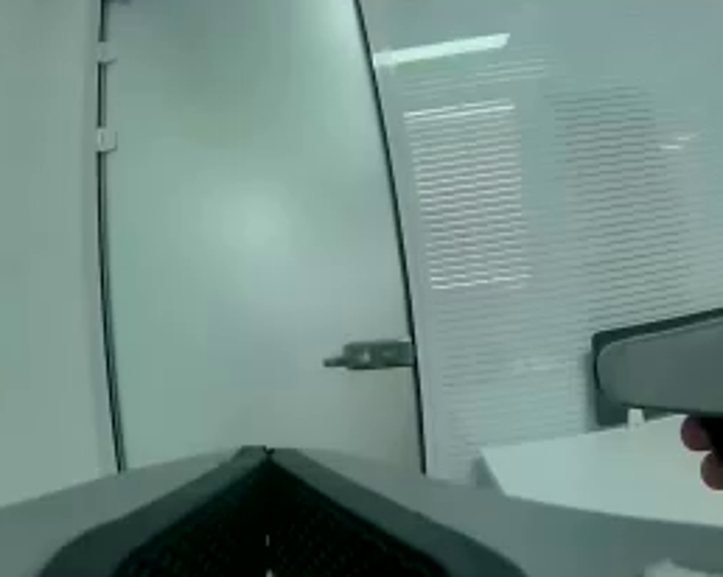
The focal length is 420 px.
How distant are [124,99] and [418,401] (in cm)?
120.7

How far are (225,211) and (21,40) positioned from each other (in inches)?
38.73

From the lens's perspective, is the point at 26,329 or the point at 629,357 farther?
the point at 26,329

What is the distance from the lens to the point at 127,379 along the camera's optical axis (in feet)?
3.41

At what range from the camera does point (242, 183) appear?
3.470ft

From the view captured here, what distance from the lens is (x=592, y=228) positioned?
1.03m

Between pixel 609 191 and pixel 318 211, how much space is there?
740 mm

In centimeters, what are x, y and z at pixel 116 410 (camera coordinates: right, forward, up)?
(-66.6, 103.2, -35.9)

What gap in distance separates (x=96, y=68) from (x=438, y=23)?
3.501 ft

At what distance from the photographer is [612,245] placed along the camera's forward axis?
1.02 meters

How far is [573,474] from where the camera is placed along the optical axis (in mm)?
808

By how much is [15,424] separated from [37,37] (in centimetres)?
132.4

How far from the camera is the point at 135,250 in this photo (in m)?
1.06

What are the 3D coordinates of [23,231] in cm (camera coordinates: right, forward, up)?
(-99.0, 98.8, 15.9)

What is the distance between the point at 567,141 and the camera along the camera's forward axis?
103.7 cm

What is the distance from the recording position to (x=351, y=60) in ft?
3.50

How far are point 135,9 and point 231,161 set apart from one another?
703 millimetres

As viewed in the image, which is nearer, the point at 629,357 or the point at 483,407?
the point at 629,357

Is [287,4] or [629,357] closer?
[629,357]

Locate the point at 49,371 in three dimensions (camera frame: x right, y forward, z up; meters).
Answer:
(-0.877, 0.994, -0.261)

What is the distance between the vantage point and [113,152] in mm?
1072
